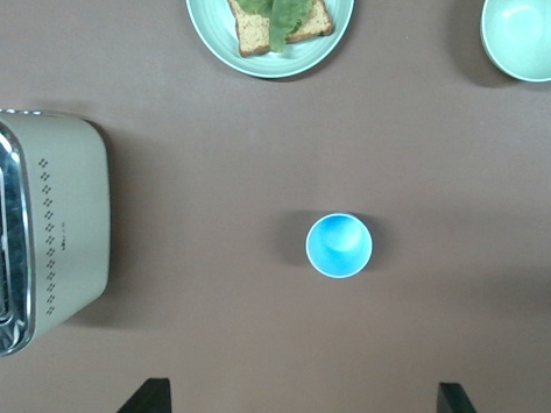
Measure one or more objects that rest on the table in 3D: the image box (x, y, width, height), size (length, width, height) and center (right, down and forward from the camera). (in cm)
- blue cup: [306, 213, 67, 65], [8.2, 6.9, 5.6], [8.3, 4.9, 57.9] cm

